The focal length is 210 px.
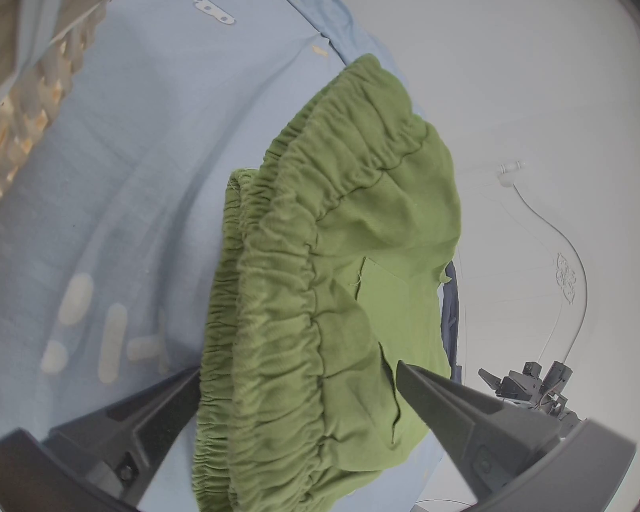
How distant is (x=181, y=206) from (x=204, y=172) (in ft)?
0.069

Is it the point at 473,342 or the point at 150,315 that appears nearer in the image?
the point at 150,315

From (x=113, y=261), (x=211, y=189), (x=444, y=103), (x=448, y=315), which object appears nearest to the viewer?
(x=113, y=261)

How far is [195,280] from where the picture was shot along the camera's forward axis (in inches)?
2.83

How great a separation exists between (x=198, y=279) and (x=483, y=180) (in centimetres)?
146.9

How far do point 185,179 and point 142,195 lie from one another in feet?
0.066

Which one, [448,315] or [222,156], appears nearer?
[222,156]

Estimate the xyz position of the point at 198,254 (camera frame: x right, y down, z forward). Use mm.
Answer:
(-49, -1, 75)

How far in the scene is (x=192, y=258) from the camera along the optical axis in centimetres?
7.2

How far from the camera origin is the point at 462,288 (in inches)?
35.36

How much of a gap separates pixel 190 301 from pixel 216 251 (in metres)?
0.024

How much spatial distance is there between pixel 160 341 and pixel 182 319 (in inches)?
0.47

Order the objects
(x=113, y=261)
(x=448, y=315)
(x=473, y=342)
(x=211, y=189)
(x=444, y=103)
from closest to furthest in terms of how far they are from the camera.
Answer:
(x=113, y=261)
(x=211, y=189)
(x=448, y=315)
(x=473, y=342)
(x=444, y=103)

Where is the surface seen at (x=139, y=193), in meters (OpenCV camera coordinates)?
(-0.065, -0.024, 0.057)

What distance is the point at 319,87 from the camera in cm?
19.7

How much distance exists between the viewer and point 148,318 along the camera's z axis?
0.179 feet

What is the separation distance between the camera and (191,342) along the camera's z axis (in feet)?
0.213

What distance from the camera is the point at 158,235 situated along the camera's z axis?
62 mm

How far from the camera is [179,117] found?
7.2 centimetres

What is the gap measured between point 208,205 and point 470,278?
44.91 inches

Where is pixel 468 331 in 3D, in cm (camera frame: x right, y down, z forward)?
(68.6, 33.5, 80.0)

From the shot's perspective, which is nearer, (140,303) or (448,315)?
(140,303)

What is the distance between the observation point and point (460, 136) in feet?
4.338
